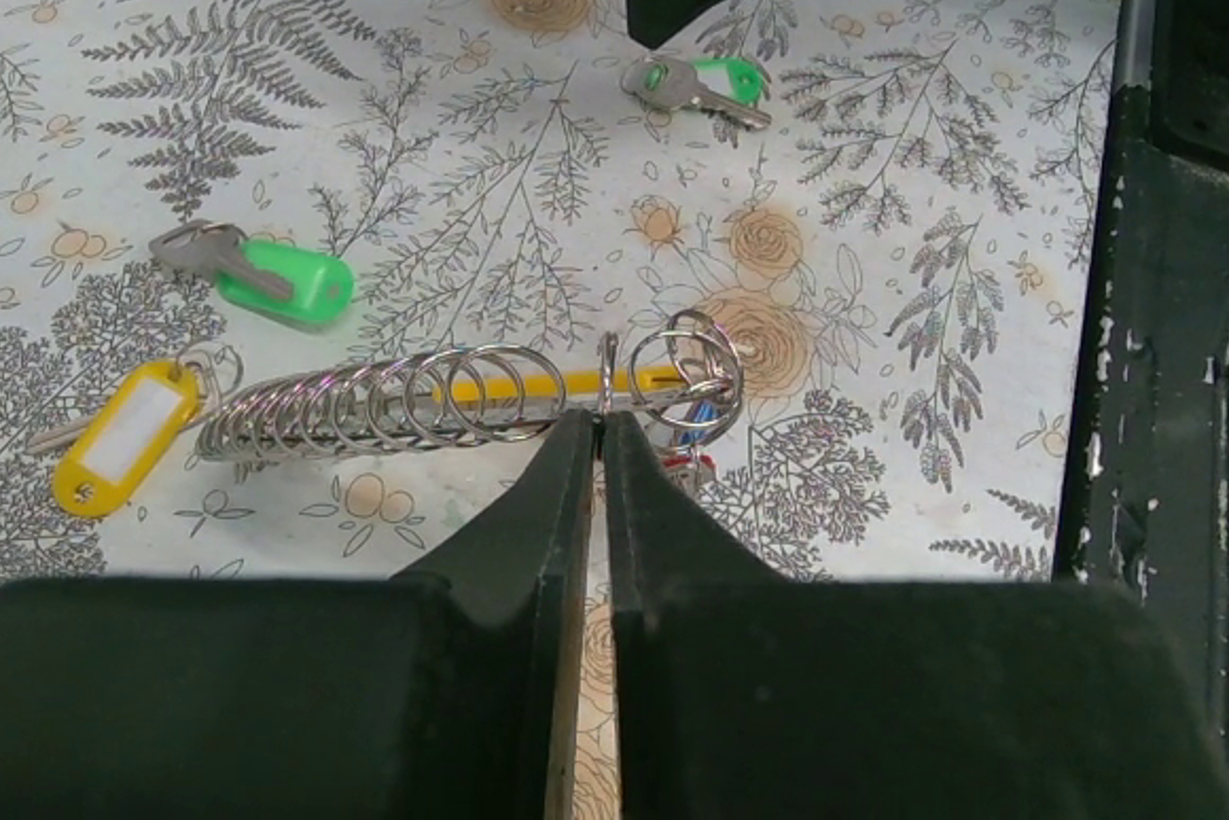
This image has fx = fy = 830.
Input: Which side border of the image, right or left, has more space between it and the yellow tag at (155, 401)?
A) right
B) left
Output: A
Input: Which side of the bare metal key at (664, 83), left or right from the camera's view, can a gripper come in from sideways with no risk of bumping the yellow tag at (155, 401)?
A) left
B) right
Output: B
